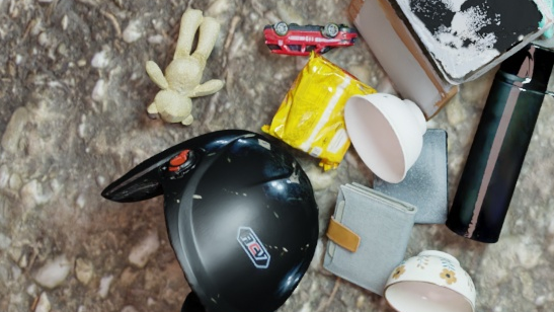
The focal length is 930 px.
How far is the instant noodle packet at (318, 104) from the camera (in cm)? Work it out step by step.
Edge pixels: (347, 71), (297, 149)
Real size ~ 11.8 cm
Size in pixels = sqrt((347 - 297)**2 + (149 - 71)**2) = 93 px
Distance from the camera = focal length * real size / size in pixels = 930 * 11.8 / 93 = 118.0 cm
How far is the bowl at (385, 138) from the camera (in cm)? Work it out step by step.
Edge pixels: (387, 93), (388, 182)
Real size ~ 10.9 cm
Size in pixels = sqrt((388 - 387)**2 + (182 - 93)**2) = 89 px
Distance from the camera = focal length * real size / size in pixels = 930 * 10.9 / 89 = 113.9 cm
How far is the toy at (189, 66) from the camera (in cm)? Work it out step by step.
Edge pixels: (219, 22), (149, 115)
Real size ~ 15.4 cm
Size in pixels = sqrt((219 - 149)**2 + (115 - 22)**2) = 116 px
Distance from the camera = focal length * real size / size in pixels = 930 * 15.4 / 116 = 123.5 cm
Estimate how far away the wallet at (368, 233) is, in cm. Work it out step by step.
Edge pixels: (381, 193), (351, 283)
Real size ~ 12.0 cm
Size in pixels = sqrt((381 - 351)**2 + (283 - 193)**2) = 95 px
Distance from the camera = focal length * real size / size in pixels = 930 * 12.0 / 95 = 117.5 cm
